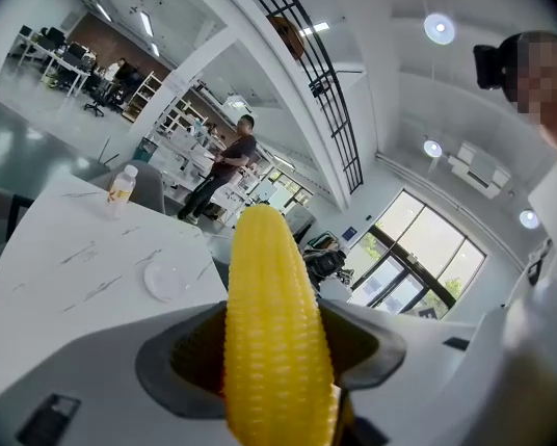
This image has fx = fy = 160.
Point (277, 349) is at a depth of 6.6 cm.
Taking depth into account, the tall corn cob near (275, 358) and point (277, 349) are 0.4 cm apart.
The tall corn cob near (275, 358) has a depth from the camera of 6.3 cm.
From the camera's viewpoint, the farther of point (264, 264) and the plate near (162, 280) is the plate near (162, 280).
The estimated depth of point (301, 96) from the camera is 208.1 cm.
The depth of point (205, 158) is 207.2 cm.
As far as I can tell, point (333, 169) is 366.3 cm from the camera.
Point (393, 302) lies at roughly 374.1 cm from the camera.
